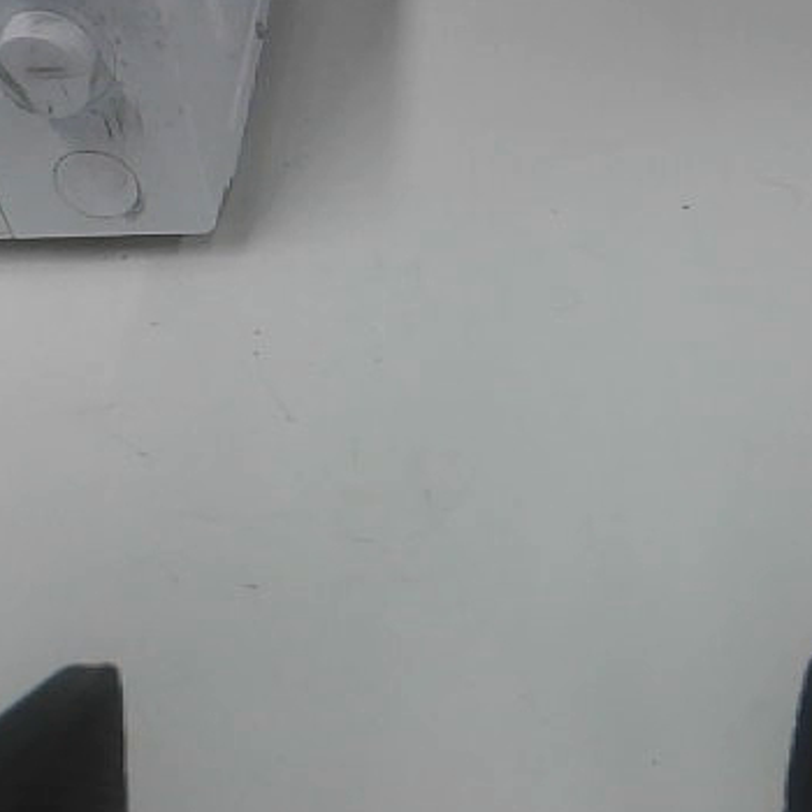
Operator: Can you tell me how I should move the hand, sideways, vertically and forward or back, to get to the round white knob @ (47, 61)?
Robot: 5.7 inches left, then 2.0 inches up, then 14.2 inches forward.
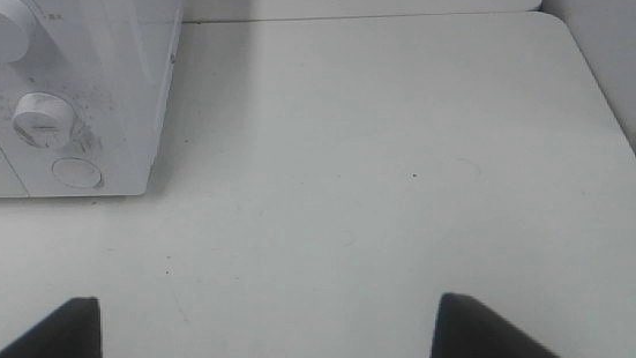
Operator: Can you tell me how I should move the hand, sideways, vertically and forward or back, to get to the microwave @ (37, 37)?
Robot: 5.0 inches left, then 1.3 inches up, then 9.7 inches forward.
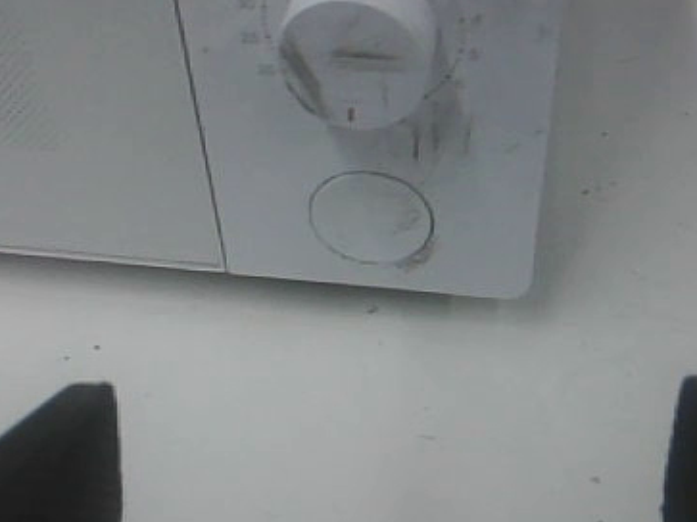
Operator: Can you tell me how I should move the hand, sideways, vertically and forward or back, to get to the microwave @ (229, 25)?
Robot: 1.5 inches left, then 1.1 inches up, then 5.3 inches forward.
